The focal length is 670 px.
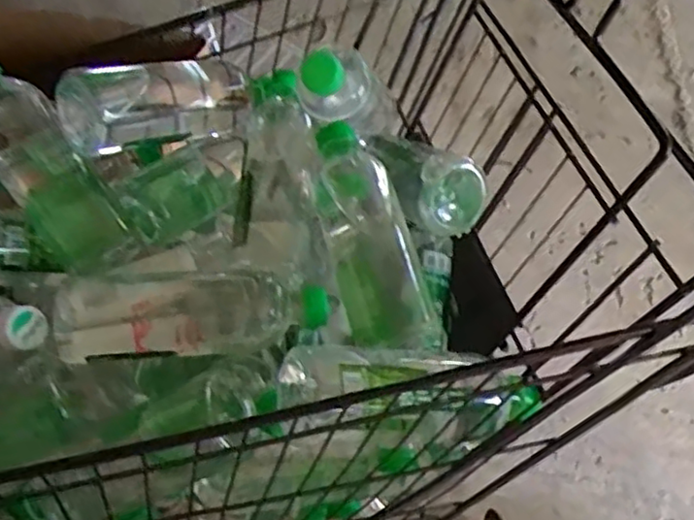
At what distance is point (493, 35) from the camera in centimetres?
54.3

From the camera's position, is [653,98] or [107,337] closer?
[107,337]

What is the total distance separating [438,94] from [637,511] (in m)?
0.870

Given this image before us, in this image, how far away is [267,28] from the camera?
0.601 m

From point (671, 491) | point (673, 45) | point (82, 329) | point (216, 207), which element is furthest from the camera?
point (673, 45)

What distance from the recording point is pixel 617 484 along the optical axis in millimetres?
1157

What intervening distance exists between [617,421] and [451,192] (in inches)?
33.97

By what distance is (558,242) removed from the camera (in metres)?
1.537

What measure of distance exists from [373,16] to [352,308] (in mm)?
288

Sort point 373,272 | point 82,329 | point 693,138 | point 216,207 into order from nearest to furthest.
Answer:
point 82,329
point 373,272
point 216,207
point 693,138

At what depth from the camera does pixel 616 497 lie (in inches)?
45.24

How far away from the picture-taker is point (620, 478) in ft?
3.808

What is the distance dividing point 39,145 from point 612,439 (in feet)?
3.429

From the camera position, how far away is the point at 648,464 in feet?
3.839

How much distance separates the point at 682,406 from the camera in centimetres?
126.3

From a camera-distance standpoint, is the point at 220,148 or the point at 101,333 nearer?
the point at 101,333

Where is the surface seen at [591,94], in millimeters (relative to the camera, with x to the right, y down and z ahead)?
(636, -430, 1750)

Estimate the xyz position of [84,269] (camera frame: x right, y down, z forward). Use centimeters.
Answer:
(-22.2, 0.8, 57.0)

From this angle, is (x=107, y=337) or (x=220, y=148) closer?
(x=107, y=337)

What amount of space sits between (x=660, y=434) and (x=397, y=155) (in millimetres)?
904

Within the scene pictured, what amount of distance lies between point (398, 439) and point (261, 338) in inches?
5.19

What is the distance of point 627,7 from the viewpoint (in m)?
2.078

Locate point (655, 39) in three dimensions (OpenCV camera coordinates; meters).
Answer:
(0.901, -0.645, 1.965)
